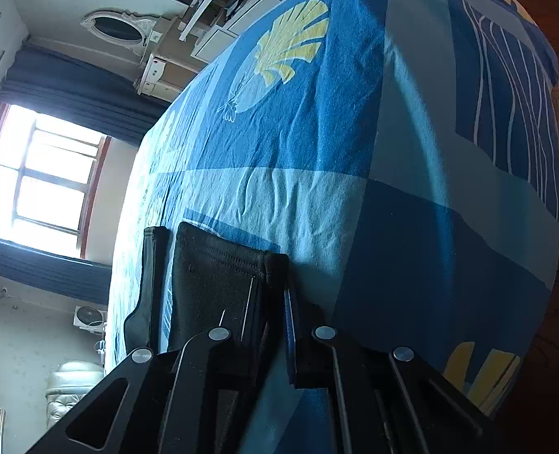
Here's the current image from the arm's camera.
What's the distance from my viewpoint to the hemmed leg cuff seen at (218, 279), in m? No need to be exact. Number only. 0.16
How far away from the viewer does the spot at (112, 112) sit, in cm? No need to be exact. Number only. 229
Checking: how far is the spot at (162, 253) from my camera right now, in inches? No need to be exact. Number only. 11
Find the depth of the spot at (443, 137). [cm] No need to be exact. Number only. 7
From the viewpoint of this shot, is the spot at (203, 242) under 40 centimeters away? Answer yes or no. yes
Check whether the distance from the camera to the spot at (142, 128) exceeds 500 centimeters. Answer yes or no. no
